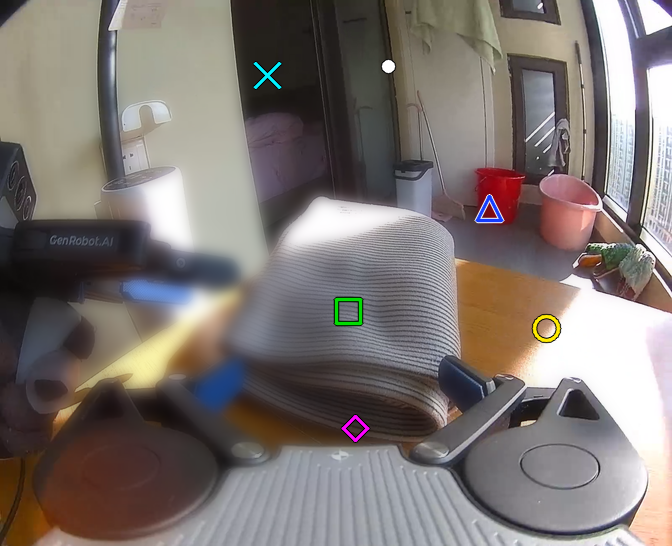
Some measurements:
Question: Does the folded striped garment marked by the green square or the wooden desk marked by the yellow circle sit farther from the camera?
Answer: the wooden desk

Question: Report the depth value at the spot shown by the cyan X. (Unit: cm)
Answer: roughly 147 cm

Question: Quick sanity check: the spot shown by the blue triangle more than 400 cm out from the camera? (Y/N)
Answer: N

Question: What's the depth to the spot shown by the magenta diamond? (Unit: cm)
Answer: roughly 16 cm

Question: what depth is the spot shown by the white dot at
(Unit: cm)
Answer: roughly 183 cm

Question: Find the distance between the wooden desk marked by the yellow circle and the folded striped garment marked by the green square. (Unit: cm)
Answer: roughly 18 cm

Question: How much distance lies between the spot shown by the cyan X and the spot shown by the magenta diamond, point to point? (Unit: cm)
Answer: roughly 187 cm

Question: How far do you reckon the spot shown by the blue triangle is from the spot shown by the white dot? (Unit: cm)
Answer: roughly 124 cm

